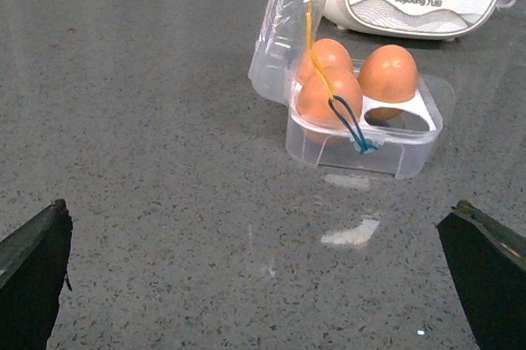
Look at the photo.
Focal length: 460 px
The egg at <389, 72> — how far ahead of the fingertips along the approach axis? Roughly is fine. The fingertips would come level with the egg at <389, 72> after a forward move of 0.23 meters.
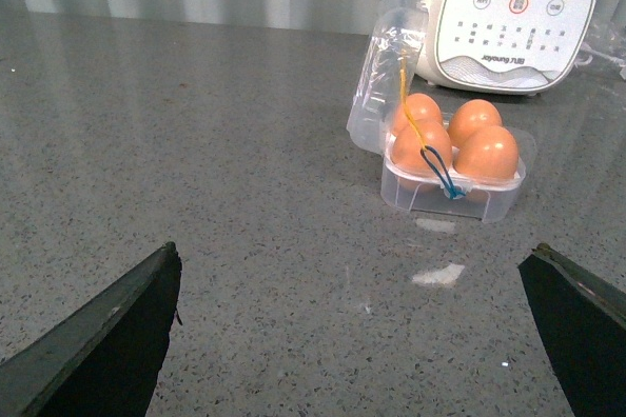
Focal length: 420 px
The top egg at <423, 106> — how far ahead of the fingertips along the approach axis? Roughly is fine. The fingertips would come level with the top egg at <423, 106> after a forward move of 0.23 meters.
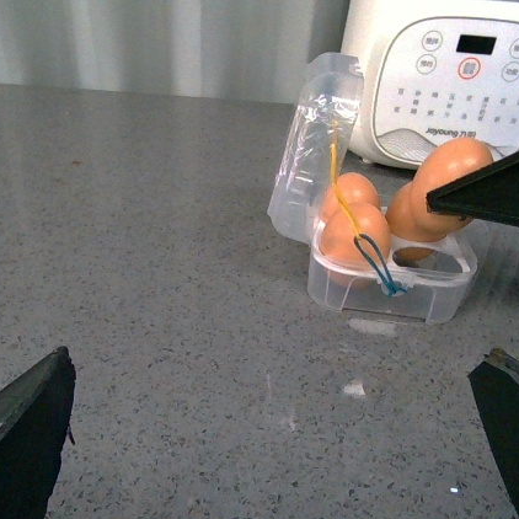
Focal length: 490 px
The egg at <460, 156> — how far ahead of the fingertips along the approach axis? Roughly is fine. The fingertips would come level with the egg at <460, 156> after a forward move of 0.20 meters.
